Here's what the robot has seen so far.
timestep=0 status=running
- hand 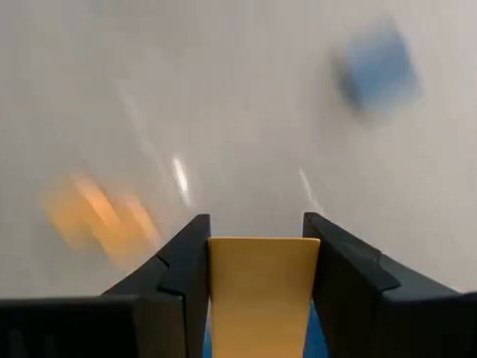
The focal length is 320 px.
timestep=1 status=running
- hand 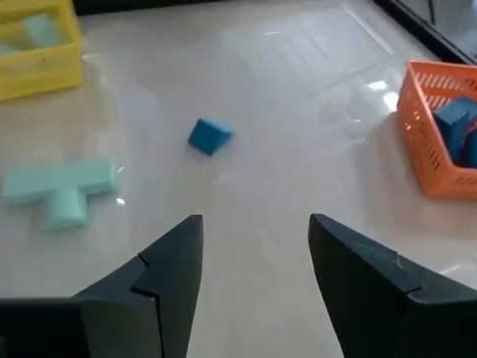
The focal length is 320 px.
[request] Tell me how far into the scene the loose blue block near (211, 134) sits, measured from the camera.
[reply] ~317 millimetres
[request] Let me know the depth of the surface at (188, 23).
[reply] ~461 millimetres
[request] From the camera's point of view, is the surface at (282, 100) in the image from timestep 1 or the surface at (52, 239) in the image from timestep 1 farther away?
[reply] the surface at (282, 100) in the image from timestep 1
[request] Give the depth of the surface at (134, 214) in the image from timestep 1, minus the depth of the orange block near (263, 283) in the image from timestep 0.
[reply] 188 millimetres
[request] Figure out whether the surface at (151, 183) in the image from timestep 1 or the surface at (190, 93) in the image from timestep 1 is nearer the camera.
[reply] the surface at (151, 183) in the image from timestep 1
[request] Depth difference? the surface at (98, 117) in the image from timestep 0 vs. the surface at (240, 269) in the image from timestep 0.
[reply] ~164 millimetres
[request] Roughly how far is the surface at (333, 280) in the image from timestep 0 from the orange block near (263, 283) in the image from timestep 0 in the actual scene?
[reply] ~19 millimetres
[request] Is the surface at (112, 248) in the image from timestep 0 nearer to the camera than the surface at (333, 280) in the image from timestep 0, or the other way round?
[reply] the surface at (333, 280) in the image from timestep 0
